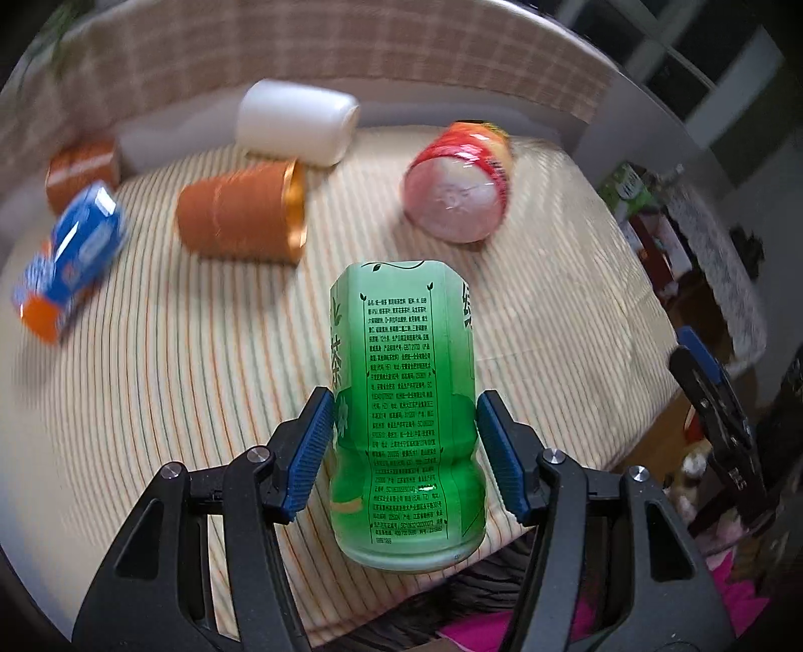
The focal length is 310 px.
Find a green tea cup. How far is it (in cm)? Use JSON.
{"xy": [406, 401], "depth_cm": 11.0}
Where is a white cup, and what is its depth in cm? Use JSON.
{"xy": [296, 123], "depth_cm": 20.3}
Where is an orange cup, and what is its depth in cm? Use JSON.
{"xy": [241, 215], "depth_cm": 15.9}
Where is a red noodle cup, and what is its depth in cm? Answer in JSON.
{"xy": [459, 182], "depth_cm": 19.9}
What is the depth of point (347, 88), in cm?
25.6
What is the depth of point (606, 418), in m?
0.234
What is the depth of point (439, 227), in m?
0.242
